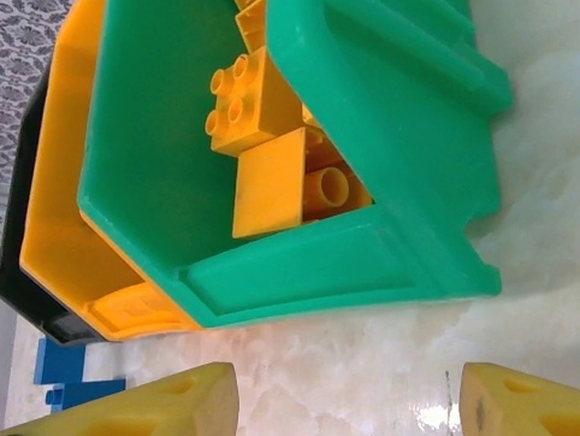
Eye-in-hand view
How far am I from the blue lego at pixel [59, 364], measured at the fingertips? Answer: 406 mm
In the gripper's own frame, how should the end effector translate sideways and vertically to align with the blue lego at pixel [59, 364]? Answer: left by 245 mm, then down by 223 mm
